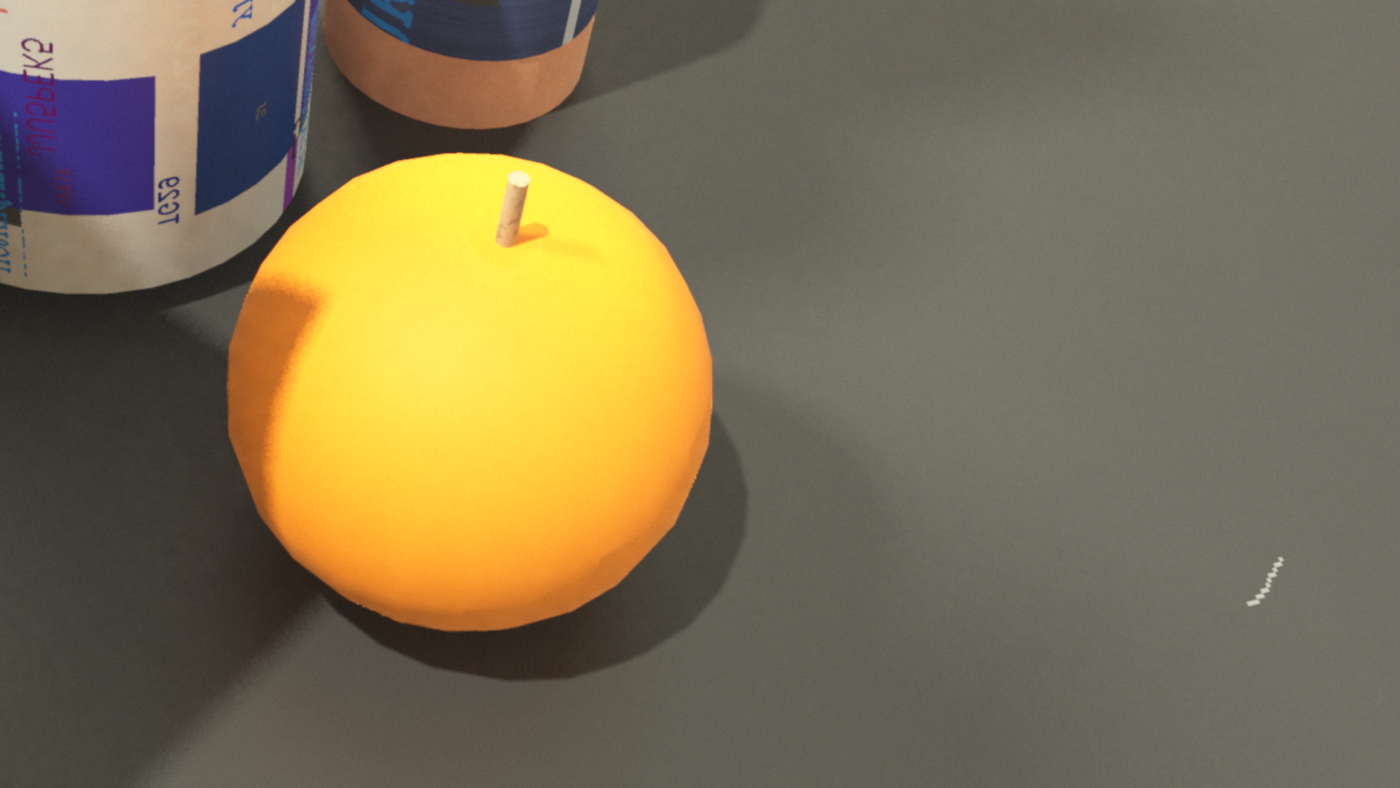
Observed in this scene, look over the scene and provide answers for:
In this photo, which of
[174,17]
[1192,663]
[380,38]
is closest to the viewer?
[174,17]

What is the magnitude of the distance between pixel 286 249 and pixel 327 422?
25mm

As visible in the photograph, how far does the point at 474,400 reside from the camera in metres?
0.212

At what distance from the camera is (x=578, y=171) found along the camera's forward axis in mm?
313

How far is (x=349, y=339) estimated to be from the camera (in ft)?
0.704

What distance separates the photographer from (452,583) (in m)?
0.222

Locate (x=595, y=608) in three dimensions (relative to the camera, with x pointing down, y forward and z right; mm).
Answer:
(30, 260, -14)

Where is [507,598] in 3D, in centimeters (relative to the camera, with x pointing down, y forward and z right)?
(2.4, 22.5, -2.3)

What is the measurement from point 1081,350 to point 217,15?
0.496 ft

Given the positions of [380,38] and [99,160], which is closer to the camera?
[99,160]

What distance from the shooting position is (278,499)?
224 millimetres

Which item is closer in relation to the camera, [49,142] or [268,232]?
[49,142]

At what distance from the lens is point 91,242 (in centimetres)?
25.9

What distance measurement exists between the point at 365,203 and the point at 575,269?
0.089ft

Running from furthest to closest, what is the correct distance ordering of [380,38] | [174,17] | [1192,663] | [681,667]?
[380,38] > [1192,663] > [681,667] > [174,17]

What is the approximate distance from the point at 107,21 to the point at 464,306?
6.0cm

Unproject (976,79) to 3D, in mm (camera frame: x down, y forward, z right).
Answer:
(-59, 353, 52)

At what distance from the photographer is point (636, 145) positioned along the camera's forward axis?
1.051ft

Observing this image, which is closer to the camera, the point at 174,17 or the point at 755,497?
the point at 174,17

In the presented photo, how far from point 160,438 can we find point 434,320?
67 mm

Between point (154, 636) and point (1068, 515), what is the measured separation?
13.6 cm

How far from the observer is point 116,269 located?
10.39 inches

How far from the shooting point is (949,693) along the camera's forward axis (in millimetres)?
264
